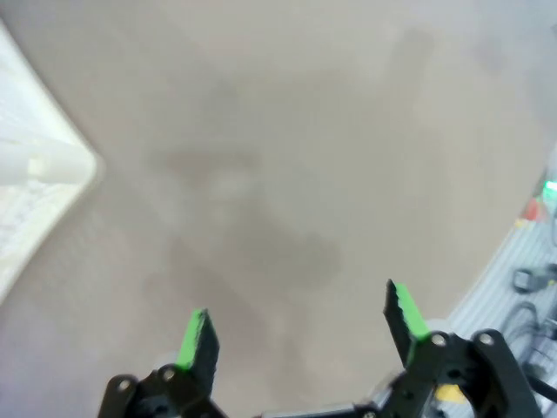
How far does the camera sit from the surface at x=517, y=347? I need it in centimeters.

55cm

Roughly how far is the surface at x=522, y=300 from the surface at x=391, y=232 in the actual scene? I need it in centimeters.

53cm

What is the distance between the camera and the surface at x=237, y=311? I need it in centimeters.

25cm

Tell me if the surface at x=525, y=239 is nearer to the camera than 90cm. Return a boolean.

true

